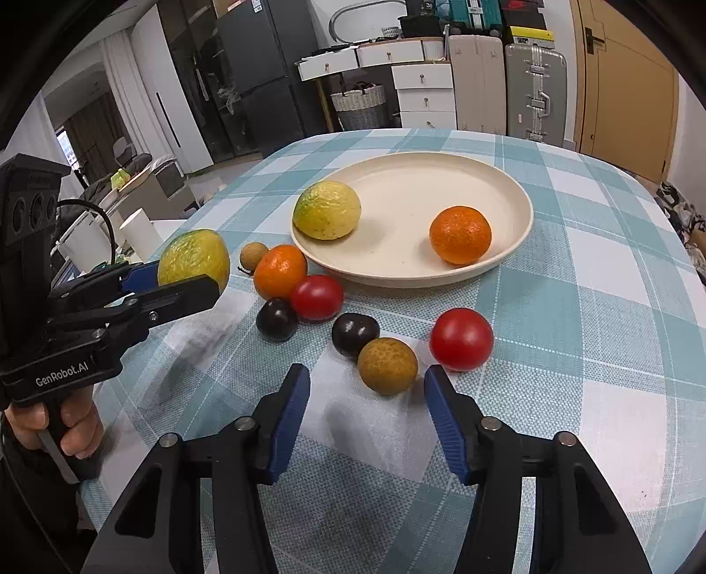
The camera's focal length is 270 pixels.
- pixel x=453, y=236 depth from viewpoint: 173mm
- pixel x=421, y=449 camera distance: 123mm
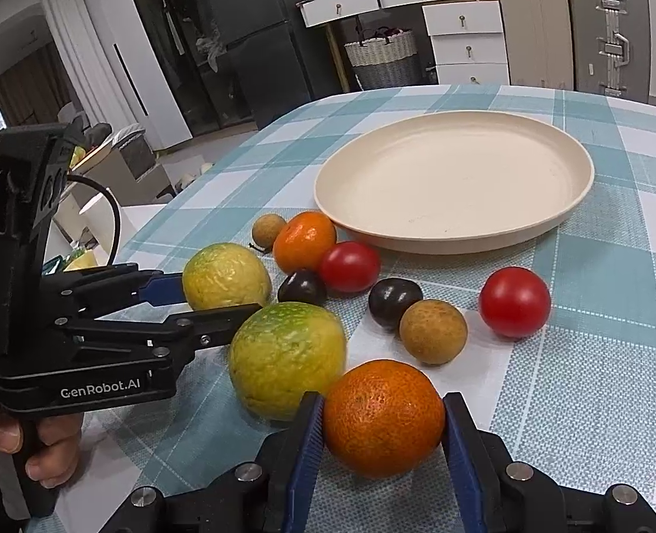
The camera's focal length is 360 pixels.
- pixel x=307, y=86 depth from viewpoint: 2093mm
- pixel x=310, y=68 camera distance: 2030mm
